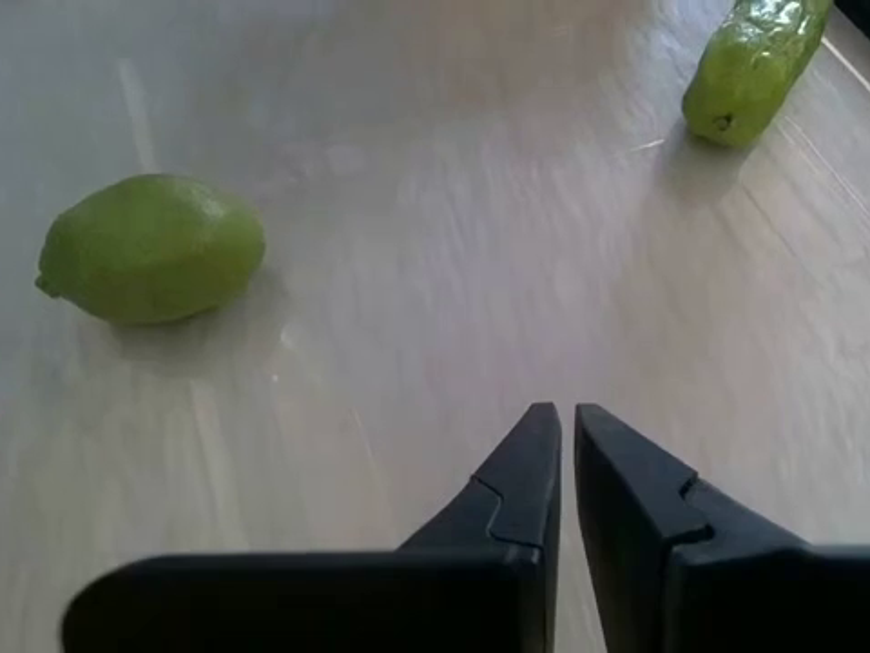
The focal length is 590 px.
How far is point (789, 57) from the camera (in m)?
0.248
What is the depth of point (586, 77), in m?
0.281
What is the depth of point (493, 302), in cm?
21.6
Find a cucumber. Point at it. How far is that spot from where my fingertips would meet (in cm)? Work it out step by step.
Where the fingertips would meet: at (576, 428), depth ≈ 10.9 cm
Cucumber: at (765, 42), depth ≈ 24.3 cm
Forward = object depth - fingertip depth = 24.3 - 10.9 = 13.4 cm
Right of the fingertips ≈ 9.2 cm
Down from the fingertips ≈ -13.7 cm
Total distance = √(forward² + right² + down²) = √(13.4² + 9.2² + (-13.7)²) = 21.3 cm
